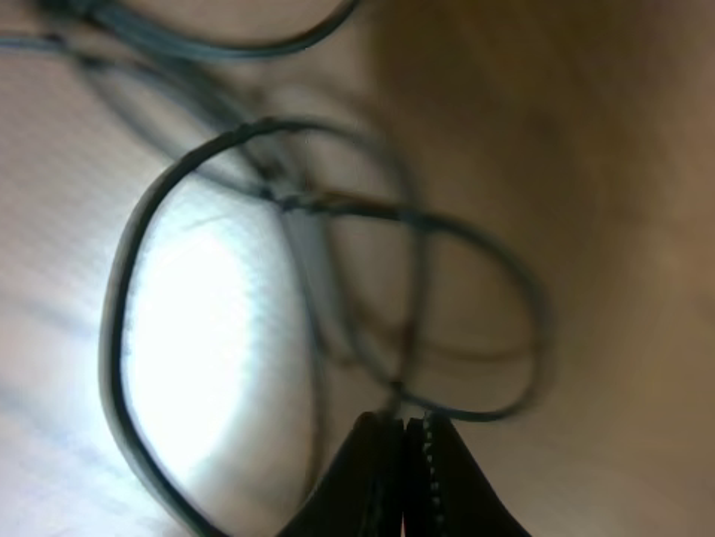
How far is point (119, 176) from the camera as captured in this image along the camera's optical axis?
0.190 meters

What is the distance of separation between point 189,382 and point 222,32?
0.146 m

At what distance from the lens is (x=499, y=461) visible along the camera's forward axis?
0.261 metres

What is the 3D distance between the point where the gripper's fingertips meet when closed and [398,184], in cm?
12.5

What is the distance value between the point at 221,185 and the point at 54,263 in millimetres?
72

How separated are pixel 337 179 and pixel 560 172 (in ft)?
0.317

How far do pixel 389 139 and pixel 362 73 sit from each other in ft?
0.087

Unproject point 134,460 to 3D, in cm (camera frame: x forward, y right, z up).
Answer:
(23.8, -10.4, -9.0)

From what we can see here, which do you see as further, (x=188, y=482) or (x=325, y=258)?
(x=188, y=482)

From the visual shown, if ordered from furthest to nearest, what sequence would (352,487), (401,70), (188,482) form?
(188,482), (401,70), (352,487)

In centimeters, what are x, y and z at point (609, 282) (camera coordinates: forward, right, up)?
(22.5, 12.3, -0.7)

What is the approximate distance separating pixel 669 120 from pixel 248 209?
0.184m

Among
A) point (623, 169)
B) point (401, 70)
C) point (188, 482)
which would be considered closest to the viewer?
point (401, 70)

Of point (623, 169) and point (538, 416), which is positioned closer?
point (623, 169)

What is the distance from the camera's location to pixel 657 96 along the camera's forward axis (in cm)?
19.4

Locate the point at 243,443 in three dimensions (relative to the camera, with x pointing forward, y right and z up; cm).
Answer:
(24.0, -5.5, -8.5)

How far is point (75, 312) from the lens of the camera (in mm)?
208

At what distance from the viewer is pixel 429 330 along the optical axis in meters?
0.226

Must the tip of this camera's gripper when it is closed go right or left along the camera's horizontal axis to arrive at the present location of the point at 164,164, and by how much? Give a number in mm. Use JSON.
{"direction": "left", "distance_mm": 80}

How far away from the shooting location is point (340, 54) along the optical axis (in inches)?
7.09

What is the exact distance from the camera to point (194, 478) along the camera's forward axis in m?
0.245

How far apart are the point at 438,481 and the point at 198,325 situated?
6.61 inches

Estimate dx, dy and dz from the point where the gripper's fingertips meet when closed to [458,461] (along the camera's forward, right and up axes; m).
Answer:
(-0.024, 0.007, 0.005)

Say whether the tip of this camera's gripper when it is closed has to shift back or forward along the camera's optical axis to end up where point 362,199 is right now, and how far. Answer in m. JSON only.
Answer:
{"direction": "forward", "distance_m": 0.106}

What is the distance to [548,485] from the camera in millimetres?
272

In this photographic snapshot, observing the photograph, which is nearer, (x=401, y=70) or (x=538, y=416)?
(x=401, y=70)

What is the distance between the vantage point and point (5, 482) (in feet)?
0.774
